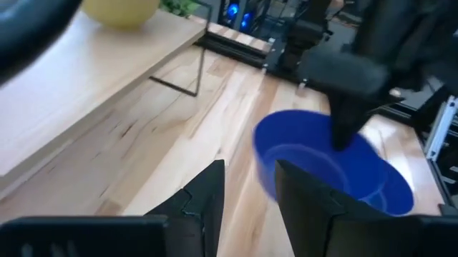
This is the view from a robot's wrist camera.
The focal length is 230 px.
To center the gripper on the blue bowl at x=291, y=136, go left or right? Reply in plain English.

Relative to my fingers, the blue bowl at x=291, y=136 is on my right.

what's the forward distance to the blue bowl at x=291, y=136 from the fingertips along the approach axis
Reply in plain English.

Projected onto the approach axis, the distance from the fingertips to the blue bowl at x=291, y=136 comes to 15.5 centimeters.

